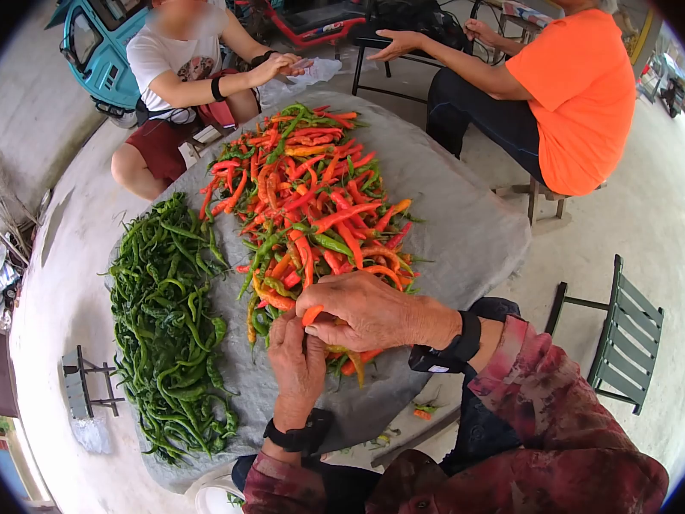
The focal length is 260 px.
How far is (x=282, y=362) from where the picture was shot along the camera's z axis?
0.276 metres

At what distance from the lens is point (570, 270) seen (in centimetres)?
76.3

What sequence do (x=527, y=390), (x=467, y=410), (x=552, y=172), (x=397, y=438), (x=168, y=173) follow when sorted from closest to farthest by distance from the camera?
(x=527, y=390) → (x=467, y=410) → (x=552, y=172) → (x=397, y=438) → (x=168, y=173)

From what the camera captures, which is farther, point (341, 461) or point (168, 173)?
point (168, 173)

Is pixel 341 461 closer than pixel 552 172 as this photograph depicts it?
No

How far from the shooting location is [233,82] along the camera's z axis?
533 mm

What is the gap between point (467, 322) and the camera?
251 millimetres

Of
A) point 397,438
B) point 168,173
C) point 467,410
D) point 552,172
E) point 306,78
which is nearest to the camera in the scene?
point 467,410

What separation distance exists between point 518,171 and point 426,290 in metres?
0.898

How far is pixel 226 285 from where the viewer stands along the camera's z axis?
0.484m

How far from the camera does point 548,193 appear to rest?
56.9cm

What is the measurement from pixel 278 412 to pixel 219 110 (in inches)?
34.55

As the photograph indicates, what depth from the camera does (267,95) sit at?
51.66 inches

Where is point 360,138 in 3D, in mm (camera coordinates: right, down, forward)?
(41, -277, 571)

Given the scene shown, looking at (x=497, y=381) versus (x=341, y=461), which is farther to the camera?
(x=341, y=461)

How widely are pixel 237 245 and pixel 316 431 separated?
374 mm

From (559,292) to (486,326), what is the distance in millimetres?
792

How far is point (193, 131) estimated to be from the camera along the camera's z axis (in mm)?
924

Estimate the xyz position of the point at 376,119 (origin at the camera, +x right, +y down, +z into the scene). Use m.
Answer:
(0.084, -0.350, 0.599)

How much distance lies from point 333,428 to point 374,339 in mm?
196

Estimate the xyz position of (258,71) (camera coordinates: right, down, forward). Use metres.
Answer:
(-0.217, -0.479, 0.528)

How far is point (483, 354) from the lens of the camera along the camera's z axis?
0.244 metres

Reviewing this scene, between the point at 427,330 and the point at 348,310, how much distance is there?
0.083 metres
